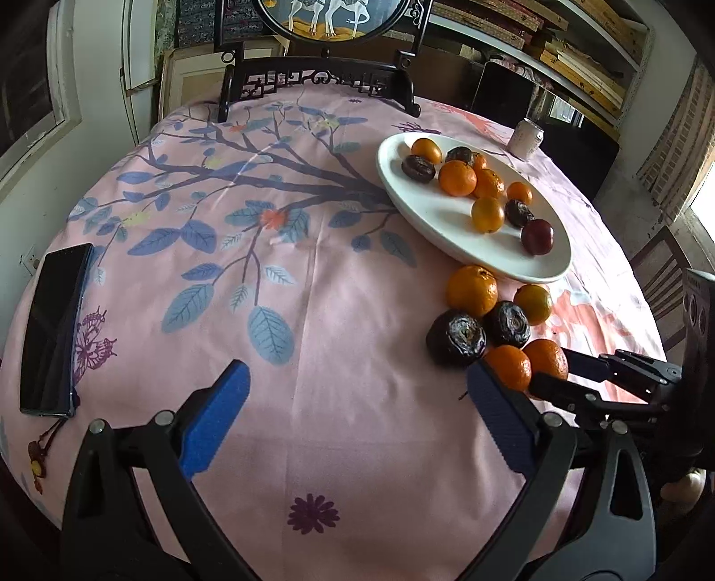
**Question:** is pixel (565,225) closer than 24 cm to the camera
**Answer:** No

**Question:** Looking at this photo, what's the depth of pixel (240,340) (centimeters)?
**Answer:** About 16.0 cm

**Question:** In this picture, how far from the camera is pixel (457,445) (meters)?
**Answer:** About 0.144 m

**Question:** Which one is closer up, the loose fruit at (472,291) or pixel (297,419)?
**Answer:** Pixel (297,419)

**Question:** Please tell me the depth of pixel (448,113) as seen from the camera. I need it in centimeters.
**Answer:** About 55.8 cm

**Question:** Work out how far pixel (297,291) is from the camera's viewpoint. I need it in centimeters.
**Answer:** About 19.0 cm

